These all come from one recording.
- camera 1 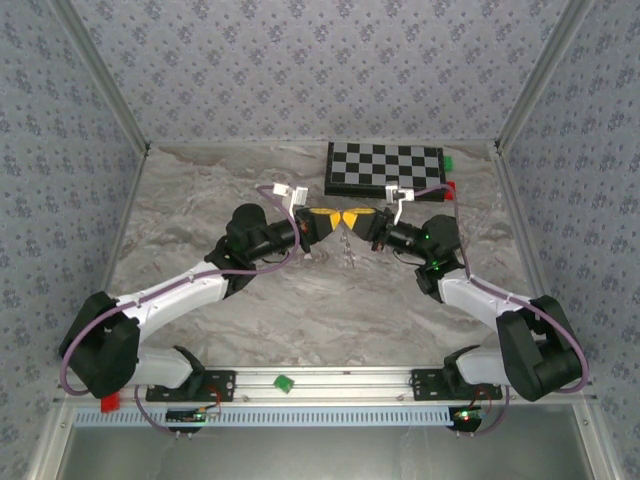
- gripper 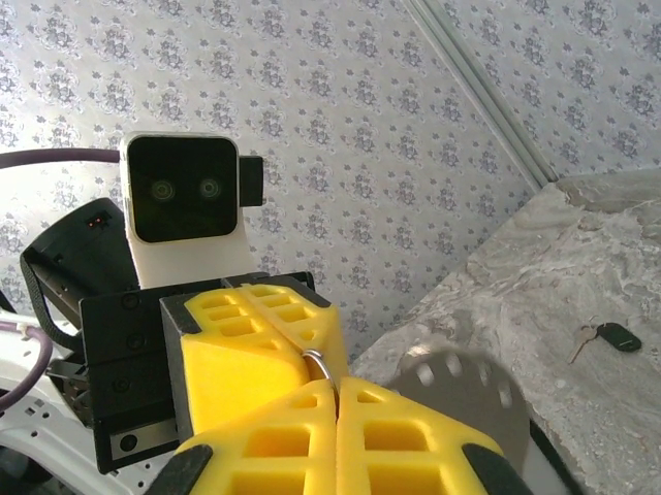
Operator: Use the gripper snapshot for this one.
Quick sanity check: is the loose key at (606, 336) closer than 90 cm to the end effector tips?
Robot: Yep
